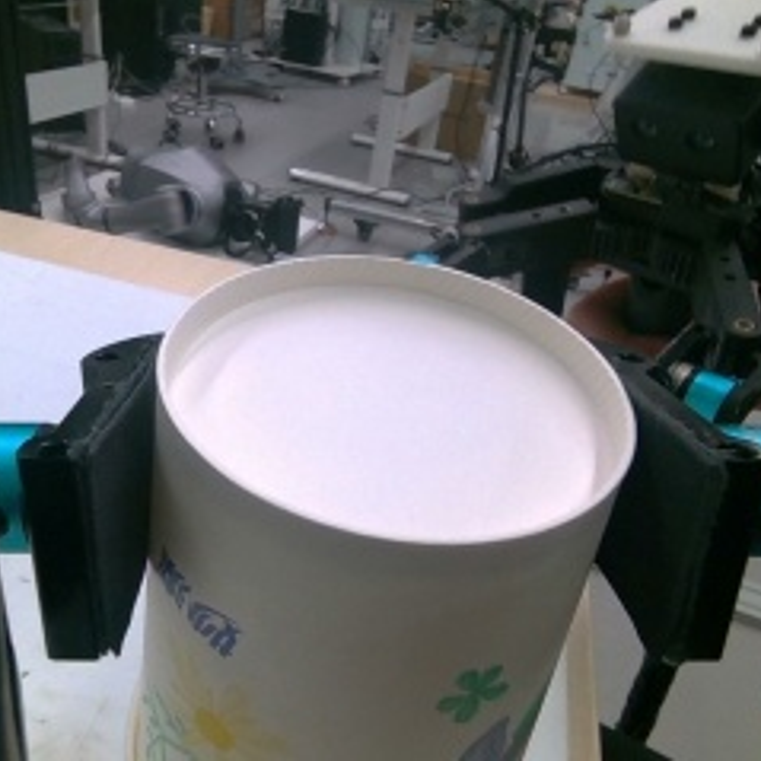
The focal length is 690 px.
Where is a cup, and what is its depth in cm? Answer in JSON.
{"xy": [396, 434], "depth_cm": 8.0}
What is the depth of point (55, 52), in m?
2.619
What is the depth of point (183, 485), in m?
0.077
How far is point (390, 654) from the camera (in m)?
0.072
